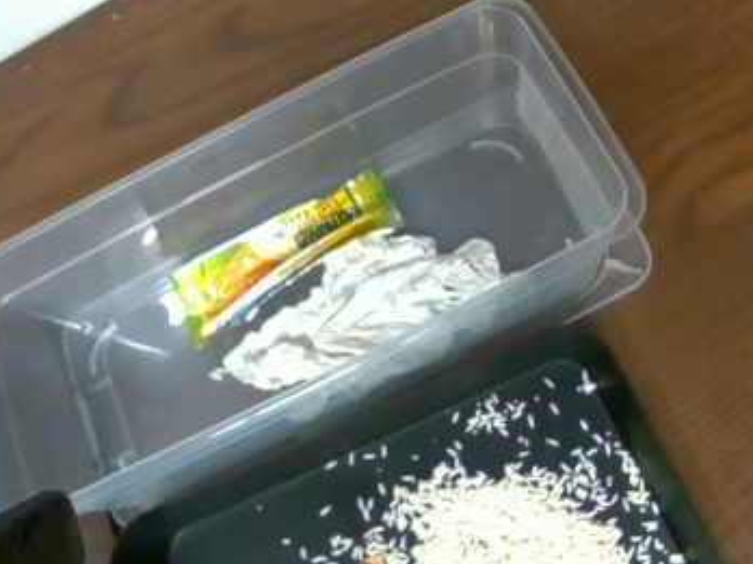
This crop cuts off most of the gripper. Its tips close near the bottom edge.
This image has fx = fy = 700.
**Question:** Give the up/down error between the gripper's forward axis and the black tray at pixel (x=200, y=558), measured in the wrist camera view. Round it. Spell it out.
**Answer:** Down by twenty-one centimetres.

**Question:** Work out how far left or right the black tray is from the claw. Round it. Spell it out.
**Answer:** Left by twelve centimetres.

